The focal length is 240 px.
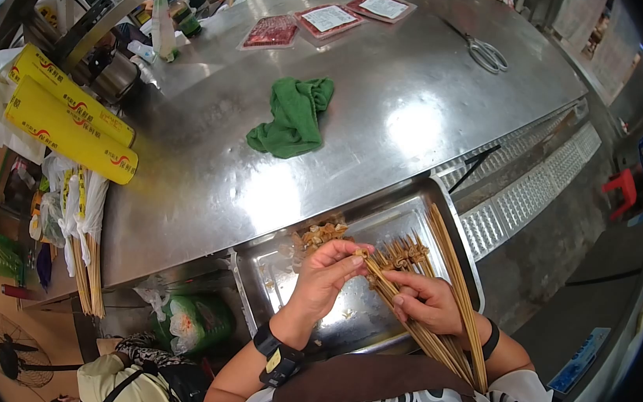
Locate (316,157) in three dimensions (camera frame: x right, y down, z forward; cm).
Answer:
(-0.8, -6.8, 37.3)

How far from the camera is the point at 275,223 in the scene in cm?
34.9

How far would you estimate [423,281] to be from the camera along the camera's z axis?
26.7 centimetres

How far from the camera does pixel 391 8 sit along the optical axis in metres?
0.46

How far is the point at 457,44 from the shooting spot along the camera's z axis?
0.41 meters

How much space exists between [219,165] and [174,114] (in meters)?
0.23

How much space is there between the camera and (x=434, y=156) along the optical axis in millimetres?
341

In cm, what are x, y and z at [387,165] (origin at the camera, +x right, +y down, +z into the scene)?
(10.0, -5.3, 34.9)

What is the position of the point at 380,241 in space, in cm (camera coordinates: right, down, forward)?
(10.5, 7.2, 41.5)

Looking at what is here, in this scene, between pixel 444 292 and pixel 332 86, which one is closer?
pixel 444 292

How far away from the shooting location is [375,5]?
0.47m

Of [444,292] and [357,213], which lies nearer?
[444,292]

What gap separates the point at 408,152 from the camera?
1.141 ft

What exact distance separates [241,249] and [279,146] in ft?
0.63

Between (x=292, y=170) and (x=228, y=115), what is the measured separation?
190 millimetres

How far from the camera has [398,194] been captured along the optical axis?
1.378 ft

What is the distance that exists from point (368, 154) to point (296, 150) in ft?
0.37

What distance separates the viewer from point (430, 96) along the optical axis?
1.211 feet

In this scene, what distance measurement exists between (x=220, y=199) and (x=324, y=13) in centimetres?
51.2

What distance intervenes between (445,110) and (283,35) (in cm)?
40.2
